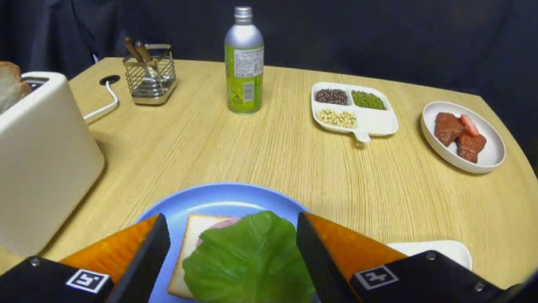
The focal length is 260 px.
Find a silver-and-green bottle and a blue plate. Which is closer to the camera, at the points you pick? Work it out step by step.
Silver-and-green bottle: pixel (245, 43), depth ~ 37.5 cm
Blue plate: pixel (224, 199), depth ~ 27.4 cm
Comparison: 27.4 < 37.5
Closer to the camera: blue plate
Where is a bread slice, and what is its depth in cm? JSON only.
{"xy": [200, 222], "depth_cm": 23.5}
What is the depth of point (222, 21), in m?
0.688
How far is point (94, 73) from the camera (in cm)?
63.4
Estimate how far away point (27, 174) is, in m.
0.187
